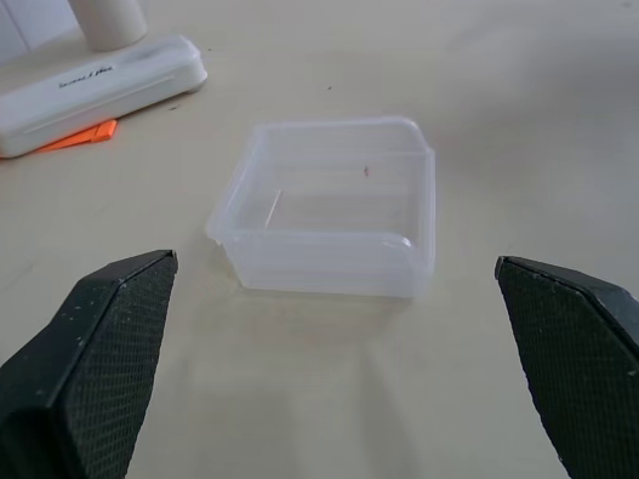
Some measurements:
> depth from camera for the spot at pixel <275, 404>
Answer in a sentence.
The spot at pixel <275, 404> lies at roughly 20.1 centimeters from the camera.
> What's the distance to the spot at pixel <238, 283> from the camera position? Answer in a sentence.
The picture puts the spot at pixel <238, 283> at a depth of 25.6 centimeters.
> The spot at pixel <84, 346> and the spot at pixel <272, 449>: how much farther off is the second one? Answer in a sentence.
Compared with the spot at pixel <84, 346>, the spot at pixel <272, 449> is farther from the lens by 12.4 centimeters.
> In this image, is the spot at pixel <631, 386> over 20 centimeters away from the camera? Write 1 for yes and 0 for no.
0
